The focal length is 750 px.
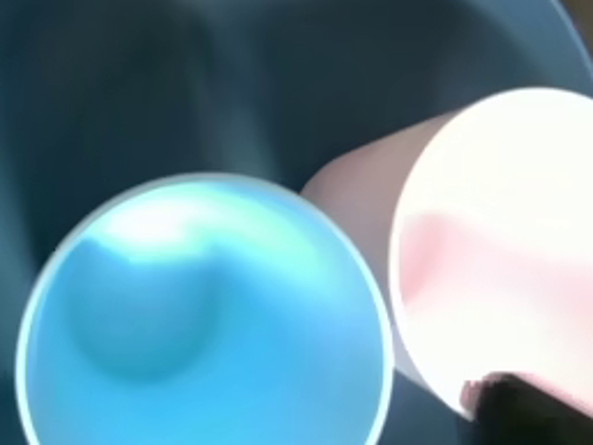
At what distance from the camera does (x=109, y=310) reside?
22.7 cm

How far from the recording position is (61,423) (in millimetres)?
167

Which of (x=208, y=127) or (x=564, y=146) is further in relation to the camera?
(x=208, y=127)

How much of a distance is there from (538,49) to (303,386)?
121 mm

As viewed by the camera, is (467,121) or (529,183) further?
(529,183)

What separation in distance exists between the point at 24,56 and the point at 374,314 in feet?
0.39

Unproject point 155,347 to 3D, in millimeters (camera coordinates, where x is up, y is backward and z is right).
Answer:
(-38, -231, -44)

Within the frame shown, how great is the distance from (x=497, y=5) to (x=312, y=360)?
0.386 ft

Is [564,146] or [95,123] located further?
[95,123]

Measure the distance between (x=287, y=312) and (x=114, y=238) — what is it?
60 mm

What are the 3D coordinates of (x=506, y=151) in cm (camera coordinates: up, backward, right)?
(1.8, -19.3, 4.9)

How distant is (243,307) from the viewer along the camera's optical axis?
8.76 inches

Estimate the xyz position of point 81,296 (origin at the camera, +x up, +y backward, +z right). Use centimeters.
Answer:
(-2.3, -22.3, -6.5)

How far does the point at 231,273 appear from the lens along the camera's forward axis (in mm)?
226

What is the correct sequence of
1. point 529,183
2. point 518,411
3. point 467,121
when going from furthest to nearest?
point 529,183 > point 467,121 > point 518,411

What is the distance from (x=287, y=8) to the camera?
0.24 metres

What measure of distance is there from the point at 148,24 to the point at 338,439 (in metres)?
0.13

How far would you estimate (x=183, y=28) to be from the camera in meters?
0.23

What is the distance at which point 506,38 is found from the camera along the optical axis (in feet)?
0.77

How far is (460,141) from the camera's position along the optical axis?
0.18 meters

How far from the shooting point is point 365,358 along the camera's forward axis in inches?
6.71

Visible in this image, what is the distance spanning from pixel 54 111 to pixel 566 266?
0.14 metres

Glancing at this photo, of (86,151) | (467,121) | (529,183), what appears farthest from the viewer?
(86,151)
